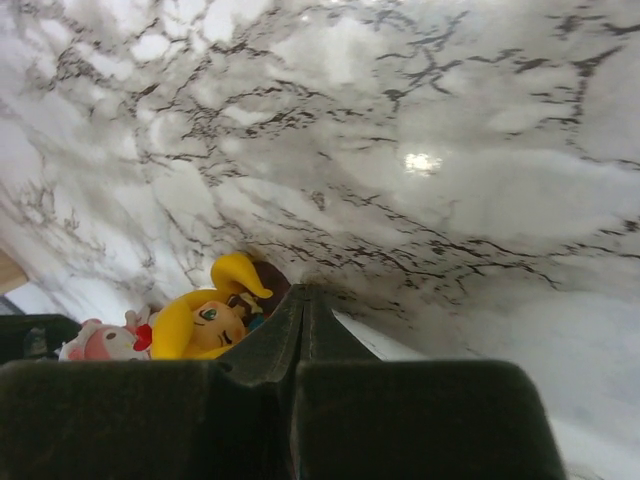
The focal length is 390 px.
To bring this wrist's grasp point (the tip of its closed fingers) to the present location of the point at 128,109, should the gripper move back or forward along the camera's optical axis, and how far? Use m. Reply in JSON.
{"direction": "forward", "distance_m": 0.021}

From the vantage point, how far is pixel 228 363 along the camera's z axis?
0.253 ft

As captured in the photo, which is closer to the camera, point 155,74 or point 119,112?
point 155,74

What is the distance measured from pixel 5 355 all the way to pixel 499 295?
0.18 m

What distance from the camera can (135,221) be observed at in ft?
0.69

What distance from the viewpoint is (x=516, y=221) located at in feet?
0.32

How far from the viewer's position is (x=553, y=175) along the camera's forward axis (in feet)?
0.29

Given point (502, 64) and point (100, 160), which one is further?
point (100, 160)

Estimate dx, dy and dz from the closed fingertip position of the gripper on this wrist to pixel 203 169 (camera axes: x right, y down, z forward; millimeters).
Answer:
(-42, -49, 10)

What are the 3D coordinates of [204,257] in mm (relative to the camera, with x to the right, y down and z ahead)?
(-57, 7, 188)

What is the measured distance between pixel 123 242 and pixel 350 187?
0.552 feet

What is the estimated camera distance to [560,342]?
105 millimetres

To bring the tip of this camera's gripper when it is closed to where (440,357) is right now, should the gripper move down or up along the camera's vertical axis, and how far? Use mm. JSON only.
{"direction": "down", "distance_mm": 19}

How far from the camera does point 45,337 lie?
0.16 meters

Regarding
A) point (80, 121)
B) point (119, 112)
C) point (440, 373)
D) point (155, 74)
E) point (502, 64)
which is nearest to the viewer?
point (440, 373)

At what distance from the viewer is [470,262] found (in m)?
0.11

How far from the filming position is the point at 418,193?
4.31 inches

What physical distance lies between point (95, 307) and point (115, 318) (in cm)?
2.9

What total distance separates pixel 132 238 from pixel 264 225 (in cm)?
11.0

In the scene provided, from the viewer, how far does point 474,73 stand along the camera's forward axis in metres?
0.09

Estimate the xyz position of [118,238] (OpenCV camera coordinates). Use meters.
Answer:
(-0.122, -0.002, 0.233)

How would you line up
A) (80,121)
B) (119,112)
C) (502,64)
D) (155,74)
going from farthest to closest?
(80,121)
(119,112)
(155,74)
(502,64)

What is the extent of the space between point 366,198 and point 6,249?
1.438 ft

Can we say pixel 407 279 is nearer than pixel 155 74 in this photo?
Yes

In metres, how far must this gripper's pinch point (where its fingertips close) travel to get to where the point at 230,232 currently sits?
0.04

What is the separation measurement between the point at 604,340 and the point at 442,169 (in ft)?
0.20

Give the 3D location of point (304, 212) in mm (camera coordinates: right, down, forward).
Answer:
(-6, -10, 137)
